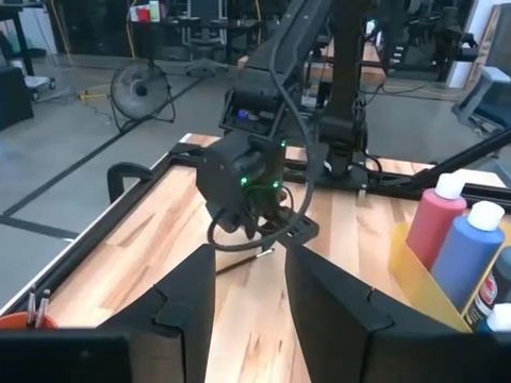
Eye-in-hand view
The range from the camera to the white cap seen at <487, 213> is 37 centimeters.
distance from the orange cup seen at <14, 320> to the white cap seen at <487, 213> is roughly 48 centimeters
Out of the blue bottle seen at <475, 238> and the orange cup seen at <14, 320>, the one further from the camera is the blue bottle.
